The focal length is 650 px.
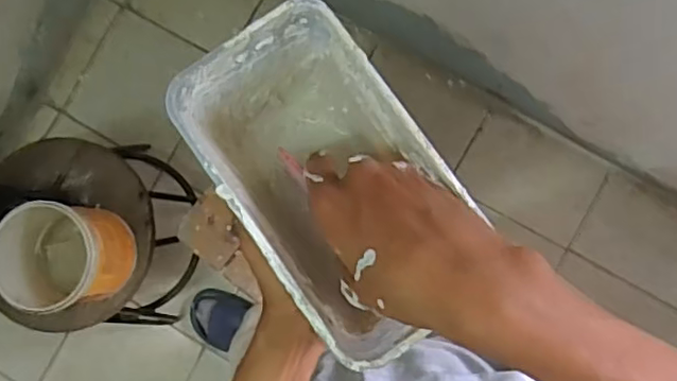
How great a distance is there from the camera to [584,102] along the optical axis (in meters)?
1.26

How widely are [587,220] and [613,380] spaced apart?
4.333ft

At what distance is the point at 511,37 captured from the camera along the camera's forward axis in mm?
1173

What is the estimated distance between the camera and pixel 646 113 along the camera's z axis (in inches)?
45.05

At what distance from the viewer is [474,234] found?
31.3 cm

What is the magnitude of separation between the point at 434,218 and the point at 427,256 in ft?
0.07

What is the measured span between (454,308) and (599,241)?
1356mm

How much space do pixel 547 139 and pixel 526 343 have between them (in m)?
1.27

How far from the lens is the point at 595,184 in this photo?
58.74 inches

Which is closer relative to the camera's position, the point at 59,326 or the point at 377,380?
the point at 377,380

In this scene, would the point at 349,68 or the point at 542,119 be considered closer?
the point at 349,68

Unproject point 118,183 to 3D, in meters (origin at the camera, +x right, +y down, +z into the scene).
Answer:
(-0.373, -0.013, 1.097)

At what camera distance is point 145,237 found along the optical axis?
3.564ft

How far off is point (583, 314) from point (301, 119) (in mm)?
265

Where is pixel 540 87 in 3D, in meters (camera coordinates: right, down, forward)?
(0.410, -0.209, 1.325)

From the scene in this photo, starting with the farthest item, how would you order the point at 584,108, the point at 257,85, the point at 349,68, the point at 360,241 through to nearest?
the point at 584,108 > the point at 257,85 > the point at 349,68 > the point at 360,241

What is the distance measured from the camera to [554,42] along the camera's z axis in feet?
3.60

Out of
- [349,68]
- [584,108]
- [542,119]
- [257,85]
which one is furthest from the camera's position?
[542,119]

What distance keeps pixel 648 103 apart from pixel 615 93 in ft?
0.20

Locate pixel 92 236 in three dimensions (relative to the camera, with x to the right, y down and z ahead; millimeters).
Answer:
(-358, 66, 944)

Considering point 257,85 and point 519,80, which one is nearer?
point 257,85

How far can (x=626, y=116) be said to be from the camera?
1.21 m

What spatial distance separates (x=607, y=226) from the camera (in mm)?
1520
